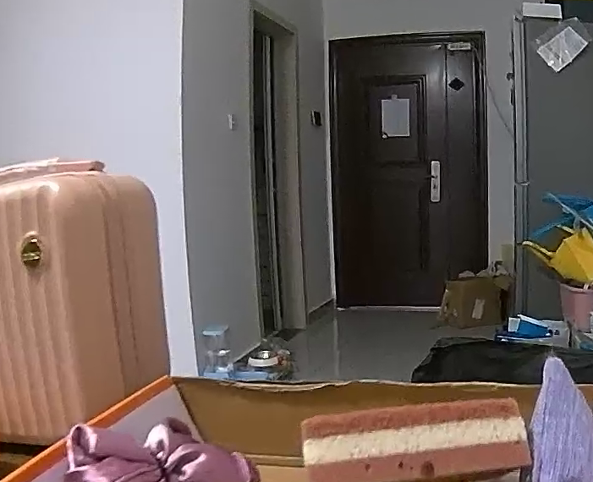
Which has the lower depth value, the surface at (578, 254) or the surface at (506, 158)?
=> surface at (578, 254)
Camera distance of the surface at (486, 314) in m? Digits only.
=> 4.05
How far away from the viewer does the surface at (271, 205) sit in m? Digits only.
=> 3.97
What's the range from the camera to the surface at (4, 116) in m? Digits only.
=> 3.12
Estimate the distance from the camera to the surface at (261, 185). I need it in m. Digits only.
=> 3.86
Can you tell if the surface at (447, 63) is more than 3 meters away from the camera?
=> Yes
